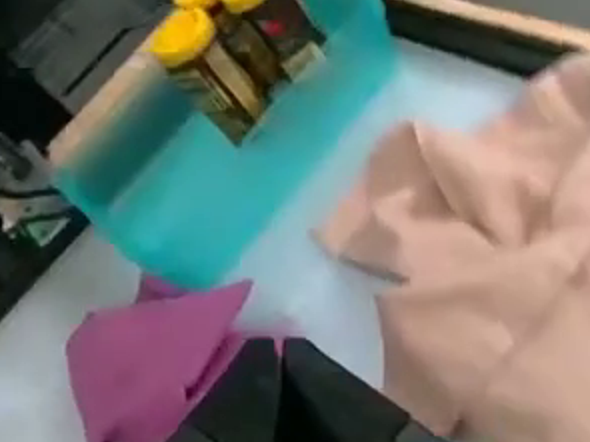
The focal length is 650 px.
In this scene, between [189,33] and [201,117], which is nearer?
[189,33]

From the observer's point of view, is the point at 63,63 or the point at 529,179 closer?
the point at 529,179

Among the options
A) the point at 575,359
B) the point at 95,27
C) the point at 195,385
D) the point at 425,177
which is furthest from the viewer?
the point at 95,27

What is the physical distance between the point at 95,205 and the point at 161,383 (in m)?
0.264

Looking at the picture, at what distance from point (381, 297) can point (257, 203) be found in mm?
166

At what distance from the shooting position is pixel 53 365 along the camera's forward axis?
513 millimetres

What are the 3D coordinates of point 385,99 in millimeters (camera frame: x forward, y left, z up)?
(488, -63, 88)

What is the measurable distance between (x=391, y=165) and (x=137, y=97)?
0.252 metres

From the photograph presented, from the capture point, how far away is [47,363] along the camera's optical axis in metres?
0.518

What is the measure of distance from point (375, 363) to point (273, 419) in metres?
0.307

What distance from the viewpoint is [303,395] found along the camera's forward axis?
0.280ft

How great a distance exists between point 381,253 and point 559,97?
0.438 ft

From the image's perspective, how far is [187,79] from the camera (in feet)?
1.584

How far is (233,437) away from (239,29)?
0.450 metres

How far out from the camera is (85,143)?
0.550m

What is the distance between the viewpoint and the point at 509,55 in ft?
1.437

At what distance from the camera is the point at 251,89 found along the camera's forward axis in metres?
0.500

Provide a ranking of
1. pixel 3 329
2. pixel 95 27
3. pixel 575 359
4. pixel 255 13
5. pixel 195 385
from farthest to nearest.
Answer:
pixel 95 27 > pixel 3 329 > pixel 255 13 > pixel 195 385 > pixel 575 359

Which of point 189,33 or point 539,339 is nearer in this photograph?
point 539,339

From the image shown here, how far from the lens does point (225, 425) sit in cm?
7.2

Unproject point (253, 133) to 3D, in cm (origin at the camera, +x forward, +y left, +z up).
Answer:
(44.0, 3.0, 5.9)

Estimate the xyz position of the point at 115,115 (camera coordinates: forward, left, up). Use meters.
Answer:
(0.556, 0.157, 0.092)

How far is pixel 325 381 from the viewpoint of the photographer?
0.286 feet
